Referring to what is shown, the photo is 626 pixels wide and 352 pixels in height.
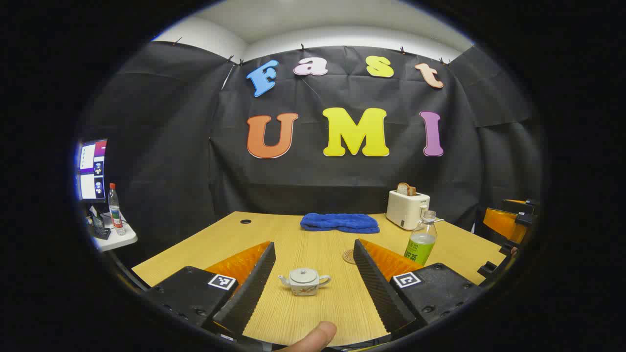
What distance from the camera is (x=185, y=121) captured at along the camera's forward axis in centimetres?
62.1

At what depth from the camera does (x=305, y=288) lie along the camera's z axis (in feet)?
0.726

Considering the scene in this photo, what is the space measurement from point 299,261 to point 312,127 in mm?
711

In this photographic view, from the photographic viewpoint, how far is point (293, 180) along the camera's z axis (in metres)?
0.787

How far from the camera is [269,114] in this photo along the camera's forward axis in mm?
824

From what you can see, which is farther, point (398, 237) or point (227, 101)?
point (227, 101)

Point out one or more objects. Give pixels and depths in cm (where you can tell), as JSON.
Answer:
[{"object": "table", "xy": [313, 313]}, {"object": "coaster", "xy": [349, 256]}, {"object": "teapot", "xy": [303, 282], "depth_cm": 22.0}]

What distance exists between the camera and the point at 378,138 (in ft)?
2.393

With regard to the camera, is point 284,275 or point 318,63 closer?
point 284,275

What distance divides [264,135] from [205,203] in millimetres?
588

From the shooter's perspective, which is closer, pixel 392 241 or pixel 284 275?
pixel 284 275

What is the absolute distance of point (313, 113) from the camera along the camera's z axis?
79.7cm

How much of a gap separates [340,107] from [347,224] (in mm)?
679

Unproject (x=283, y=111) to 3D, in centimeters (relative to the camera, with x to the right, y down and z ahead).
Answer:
(-16.8, -45.0, 81.8)

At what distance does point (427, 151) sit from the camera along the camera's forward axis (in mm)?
662

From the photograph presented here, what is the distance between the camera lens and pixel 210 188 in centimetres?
82.2

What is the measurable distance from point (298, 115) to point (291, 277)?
2.761 feet

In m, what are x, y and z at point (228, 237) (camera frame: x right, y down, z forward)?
(-0.315, 0.248, 0.487)
